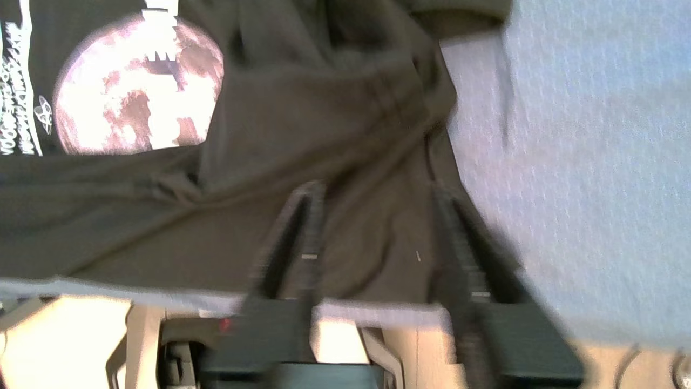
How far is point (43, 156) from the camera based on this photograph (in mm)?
217

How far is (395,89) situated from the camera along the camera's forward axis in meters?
0.18

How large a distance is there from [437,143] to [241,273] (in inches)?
5.92

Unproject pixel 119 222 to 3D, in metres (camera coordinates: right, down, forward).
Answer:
(-0.147, 0.017, 0.224)

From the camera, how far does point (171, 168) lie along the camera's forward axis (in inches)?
8.44

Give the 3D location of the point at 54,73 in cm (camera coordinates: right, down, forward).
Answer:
(-18.2, -7.6, 21.5)

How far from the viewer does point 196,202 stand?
214mm

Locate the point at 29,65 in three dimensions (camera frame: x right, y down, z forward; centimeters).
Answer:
(-19.8, -8.1, 21.7)

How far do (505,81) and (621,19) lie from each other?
0.206 ft

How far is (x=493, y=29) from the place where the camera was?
187mm

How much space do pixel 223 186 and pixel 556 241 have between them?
0.20 metres

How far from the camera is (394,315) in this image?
0.23 m

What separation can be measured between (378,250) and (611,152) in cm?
14.1

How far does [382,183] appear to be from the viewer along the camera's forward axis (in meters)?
0.21

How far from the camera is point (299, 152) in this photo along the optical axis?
194 millimetres

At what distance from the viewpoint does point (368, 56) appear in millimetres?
184

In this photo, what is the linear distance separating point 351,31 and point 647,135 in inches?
6.70

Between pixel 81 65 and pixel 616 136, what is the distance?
1.039 ft
